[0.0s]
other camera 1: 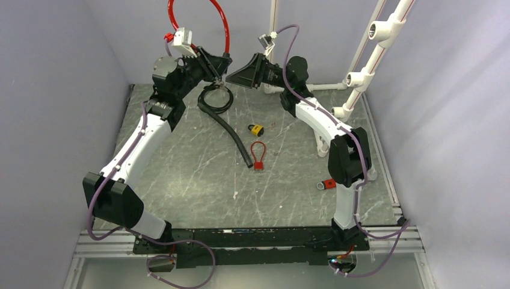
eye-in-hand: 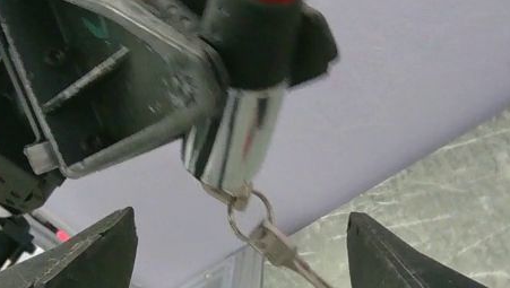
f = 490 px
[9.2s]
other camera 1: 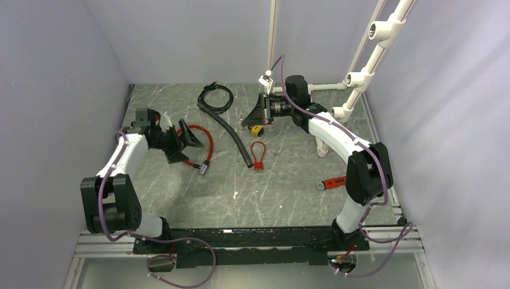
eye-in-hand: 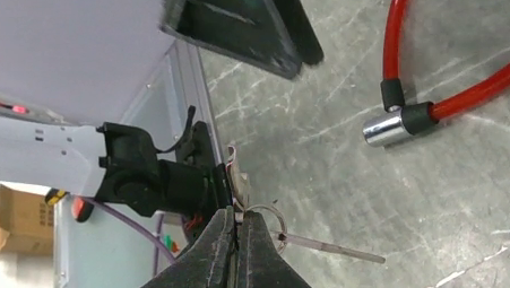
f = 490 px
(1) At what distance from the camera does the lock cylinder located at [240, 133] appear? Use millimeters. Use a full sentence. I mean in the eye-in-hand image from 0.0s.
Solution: The lock cylinder located at [240, 133] appears at a camera distance of 128 millimetres.
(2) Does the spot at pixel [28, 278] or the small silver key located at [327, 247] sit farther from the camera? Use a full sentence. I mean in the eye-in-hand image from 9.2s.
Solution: Of the pair the spot at pixel [28, 278] and the small silver key located at [327, 247], the one farther out is the spot at pixel [28, 278].
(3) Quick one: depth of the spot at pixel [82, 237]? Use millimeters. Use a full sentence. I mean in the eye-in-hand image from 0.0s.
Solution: The distance from the camera to the spot at pixel [82, 237] comes out to 117 millimetres.
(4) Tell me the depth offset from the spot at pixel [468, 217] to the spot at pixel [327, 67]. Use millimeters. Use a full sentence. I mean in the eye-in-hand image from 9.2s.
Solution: Measured from the camera, the spot at pixel [327, 67] sits behind the spot at pixel [468, 217] by 160 millimetres.
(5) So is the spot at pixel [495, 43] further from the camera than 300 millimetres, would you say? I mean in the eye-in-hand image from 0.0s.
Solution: Yep.
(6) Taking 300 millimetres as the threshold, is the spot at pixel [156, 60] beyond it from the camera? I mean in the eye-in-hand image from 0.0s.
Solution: Nope.
